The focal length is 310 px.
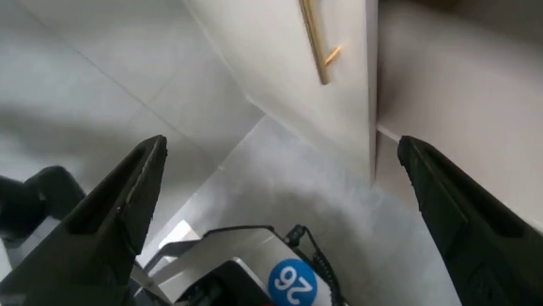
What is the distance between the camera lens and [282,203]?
37.14 inches

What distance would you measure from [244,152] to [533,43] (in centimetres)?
75.9

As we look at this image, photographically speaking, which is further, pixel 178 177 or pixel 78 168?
pixel 178 177

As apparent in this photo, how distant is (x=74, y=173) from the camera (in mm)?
686

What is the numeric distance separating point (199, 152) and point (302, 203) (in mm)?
347

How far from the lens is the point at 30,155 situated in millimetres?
595

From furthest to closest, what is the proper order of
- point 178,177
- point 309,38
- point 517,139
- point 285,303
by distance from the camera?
point 178,177 → point 285,303 → point 517,139 → point 309,38

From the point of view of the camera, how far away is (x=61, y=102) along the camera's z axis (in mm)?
572

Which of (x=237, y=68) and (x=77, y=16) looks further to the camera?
(x=237, y=68)

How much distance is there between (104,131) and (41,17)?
261mm

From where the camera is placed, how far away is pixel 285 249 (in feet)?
2.119

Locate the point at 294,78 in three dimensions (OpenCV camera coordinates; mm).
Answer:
(38, -124, 512)

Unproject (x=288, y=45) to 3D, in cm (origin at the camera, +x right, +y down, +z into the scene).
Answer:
(2.4, -14.8, 42.4)

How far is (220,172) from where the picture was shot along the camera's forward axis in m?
1.041

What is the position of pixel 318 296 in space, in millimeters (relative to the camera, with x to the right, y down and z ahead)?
(89, 276, 594)

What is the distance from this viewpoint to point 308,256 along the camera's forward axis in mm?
697

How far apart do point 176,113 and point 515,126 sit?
68.0 cm

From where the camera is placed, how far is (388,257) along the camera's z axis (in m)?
0.814

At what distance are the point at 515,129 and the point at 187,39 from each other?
615mm

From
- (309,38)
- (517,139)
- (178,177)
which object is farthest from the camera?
(178,177)

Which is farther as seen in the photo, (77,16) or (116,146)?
(116,146)

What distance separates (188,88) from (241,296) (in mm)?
493

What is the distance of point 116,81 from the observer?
61.9 centimetres
